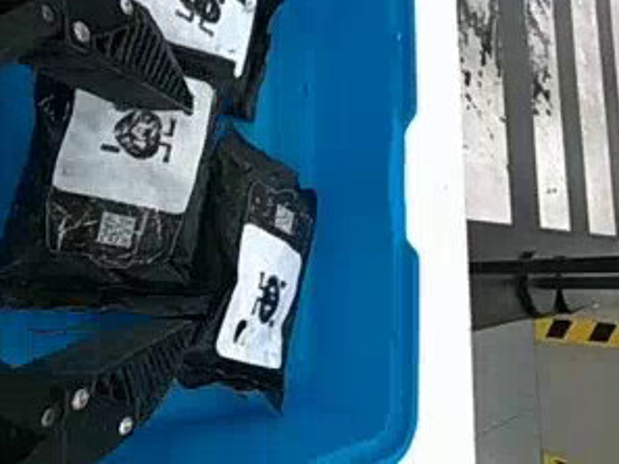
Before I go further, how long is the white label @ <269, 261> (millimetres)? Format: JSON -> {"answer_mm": 66}
